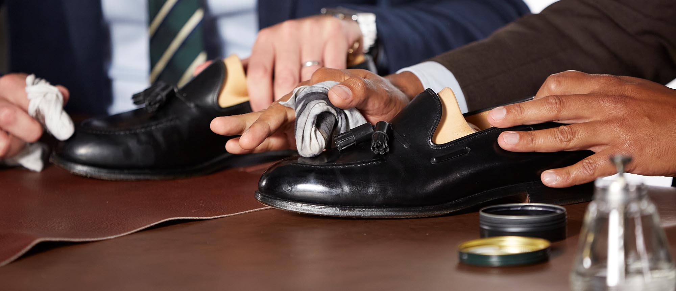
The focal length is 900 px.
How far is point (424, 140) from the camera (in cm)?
75.2
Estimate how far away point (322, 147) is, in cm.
76.0
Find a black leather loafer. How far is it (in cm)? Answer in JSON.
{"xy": [415, 173], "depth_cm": 74.4}
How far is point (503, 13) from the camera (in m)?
1.31
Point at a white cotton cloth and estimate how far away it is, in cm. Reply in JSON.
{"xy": [319, 117], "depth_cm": 78.0}
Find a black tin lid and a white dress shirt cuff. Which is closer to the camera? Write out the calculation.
Black tin lid: pixel (504, 251), depth ≈ 62.1 cm
White dress shirt cuff: pixel (437, 80), depth ≈ 96.1 cm
Depths: 62.1 < 96.1
Closer: black tin lid
